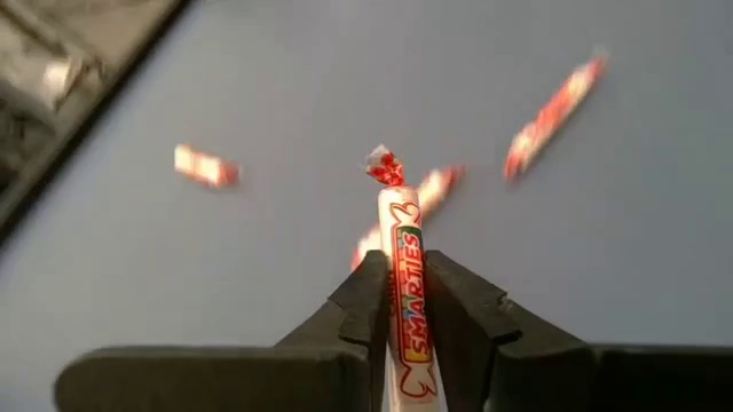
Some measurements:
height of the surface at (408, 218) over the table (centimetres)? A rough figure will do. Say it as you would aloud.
ten centimetres
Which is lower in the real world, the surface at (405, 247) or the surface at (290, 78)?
the surface at (290, 78)
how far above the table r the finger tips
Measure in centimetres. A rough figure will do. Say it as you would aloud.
eight centimetres
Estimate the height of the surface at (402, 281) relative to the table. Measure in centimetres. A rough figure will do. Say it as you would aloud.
ten centimetres
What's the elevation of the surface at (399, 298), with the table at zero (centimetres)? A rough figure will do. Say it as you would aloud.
ten centimetres
